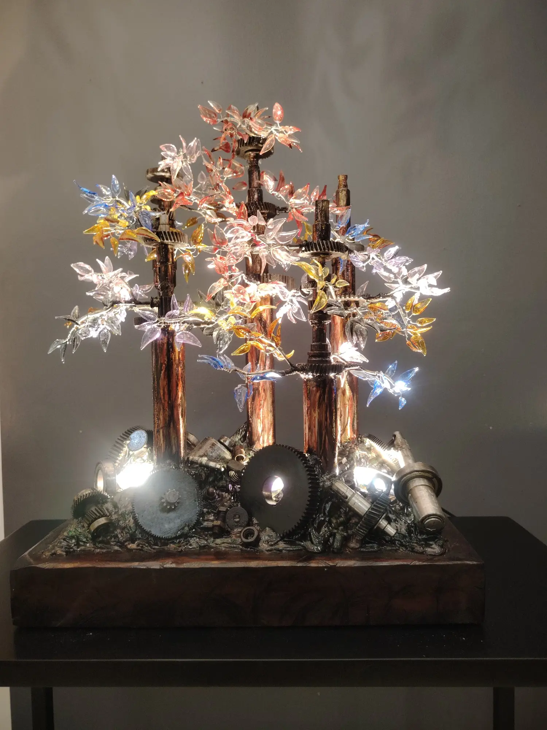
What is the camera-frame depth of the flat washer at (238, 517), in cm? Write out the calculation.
Edge pixels: (236, 506), (236, 529)
Real size parallel to the image plane ≈ 3.9 cm
Apparent size = 529 − 506 = 23 px
Focal length ≈ 510 px
Distance = focal length × real size / apparent size = 510 × 3.9 / 23 = 86.5 cm
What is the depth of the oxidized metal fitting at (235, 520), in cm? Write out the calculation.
Edge pixels: (236, 506), (236, 530)
Real size parallel to the image plane ≈ 3.9 cm
Apparent size = 530 − 506 = 24 px
Distance = focal length × real size / apparent size = 510 × 3.9 / 24 = 82.9 cm
